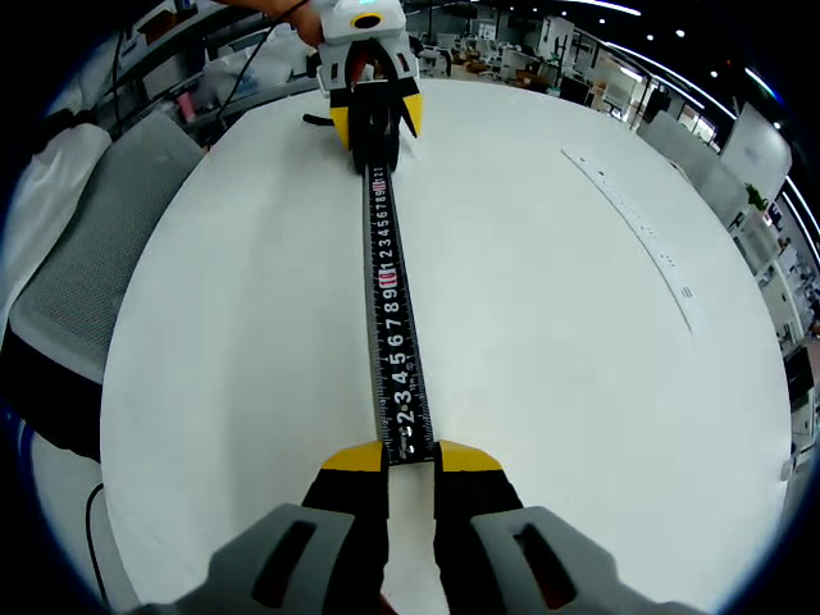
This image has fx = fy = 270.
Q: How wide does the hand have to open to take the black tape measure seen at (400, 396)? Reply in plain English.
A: 2 centimetres
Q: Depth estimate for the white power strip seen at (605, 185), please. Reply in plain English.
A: Approximately 27 centimetres.
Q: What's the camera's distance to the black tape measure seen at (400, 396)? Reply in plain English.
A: It's about 12 centimetres away.
